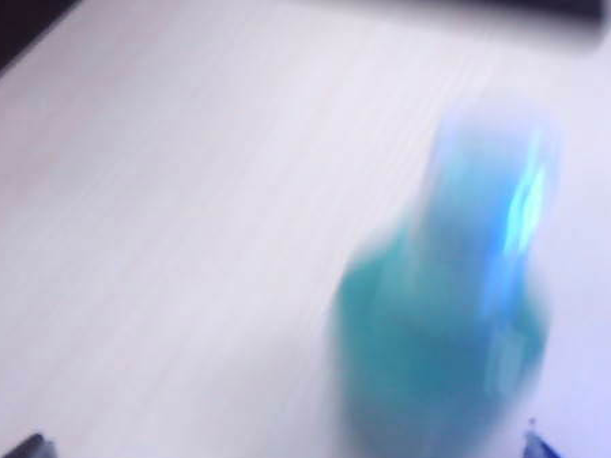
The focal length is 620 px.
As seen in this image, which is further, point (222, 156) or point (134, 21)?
point (134, 21)

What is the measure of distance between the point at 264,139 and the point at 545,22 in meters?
0.164

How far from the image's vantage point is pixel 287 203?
0.788 feet

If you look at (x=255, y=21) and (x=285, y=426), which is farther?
(x=255, y=21)

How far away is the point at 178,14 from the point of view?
316mm

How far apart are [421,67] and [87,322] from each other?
185 millimetres

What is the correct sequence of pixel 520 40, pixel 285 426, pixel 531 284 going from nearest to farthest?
pixel 285 426
pixel 531 284
pixel 520 40

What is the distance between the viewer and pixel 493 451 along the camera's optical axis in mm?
182

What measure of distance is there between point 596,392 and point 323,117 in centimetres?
15.2

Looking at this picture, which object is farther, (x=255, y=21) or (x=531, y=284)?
(x=255, y=21)

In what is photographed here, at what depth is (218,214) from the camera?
237 millimetres

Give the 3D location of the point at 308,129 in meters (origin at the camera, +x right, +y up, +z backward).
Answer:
(0.001, 0.043, -0.265)

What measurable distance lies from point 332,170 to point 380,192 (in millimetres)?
22

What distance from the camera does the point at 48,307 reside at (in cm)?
21.4

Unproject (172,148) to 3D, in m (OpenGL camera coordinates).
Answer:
(-0.055, 0.033, -0.258)

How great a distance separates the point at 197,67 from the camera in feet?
0.953

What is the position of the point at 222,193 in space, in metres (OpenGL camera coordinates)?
(-0.032, 0.014, -0.244)

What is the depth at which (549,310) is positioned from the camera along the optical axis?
20.9cm

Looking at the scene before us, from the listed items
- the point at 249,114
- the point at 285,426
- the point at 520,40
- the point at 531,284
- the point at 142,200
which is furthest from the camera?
the point at 520,40

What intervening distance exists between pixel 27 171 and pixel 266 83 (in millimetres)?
106

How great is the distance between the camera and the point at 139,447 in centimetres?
18.6

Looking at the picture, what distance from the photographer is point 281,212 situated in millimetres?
237

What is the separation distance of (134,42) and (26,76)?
0.165ft
